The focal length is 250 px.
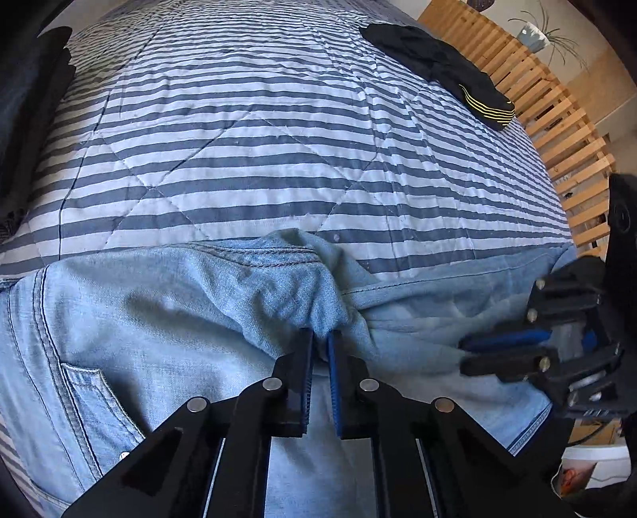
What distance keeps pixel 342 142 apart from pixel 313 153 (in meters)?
0.04

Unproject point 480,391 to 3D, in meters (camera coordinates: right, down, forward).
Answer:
(0.149, 0.113, 0.168)

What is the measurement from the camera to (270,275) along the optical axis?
130 millimetres

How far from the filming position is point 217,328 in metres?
0.12

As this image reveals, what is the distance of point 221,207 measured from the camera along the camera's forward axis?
6.10 inches

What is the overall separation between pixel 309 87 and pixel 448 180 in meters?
0.19

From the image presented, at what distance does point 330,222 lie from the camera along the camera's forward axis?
17.9cm

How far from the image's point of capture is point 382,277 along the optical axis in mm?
180

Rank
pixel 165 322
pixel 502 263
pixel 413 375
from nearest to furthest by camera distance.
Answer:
pixel 165 322 → pixel 413 375 → pixel 502 263

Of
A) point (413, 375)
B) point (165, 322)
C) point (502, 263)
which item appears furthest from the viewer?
point (502, 263)

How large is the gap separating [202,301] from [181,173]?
99mm

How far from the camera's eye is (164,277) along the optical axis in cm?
11.9

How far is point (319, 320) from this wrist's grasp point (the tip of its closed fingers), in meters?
0.007

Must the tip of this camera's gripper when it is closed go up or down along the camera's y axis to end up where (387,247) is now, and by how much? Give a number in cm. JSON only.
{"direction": "up", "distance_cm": 5.2}

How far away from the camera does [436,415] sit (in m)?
0.06

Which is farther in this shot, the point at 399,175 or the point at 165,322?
the point at 399,175

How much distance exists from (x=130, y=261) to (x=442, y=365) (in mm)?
224

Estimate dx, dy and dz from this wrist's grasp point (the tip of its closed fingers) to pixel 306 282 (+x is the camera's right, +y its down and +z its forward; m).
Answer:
(-0.007, -0.027, 0.002)

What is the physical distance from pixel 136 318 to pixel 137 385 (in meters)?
0.04

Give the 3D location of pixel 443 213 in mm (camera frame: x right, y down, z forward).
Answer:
(127, -56, 222)

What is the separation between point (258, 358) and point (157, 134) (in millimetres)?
194

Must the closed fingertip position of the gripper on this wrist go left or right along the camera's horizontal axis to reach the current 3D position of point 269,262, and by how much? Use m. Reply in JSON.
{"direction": "left", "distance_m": 0.027}

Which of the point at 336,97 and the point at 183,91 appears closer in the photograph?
the point at 183,91

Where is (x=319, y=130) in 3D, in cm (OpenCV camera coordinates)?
(0.0, -12.7, 20.0)

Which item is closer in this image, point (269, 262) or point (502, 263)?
point (269, 262)

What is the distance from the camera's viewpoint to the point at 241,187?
16.3 centimetres

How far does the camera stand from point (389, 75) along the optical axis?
27.2 centimetres
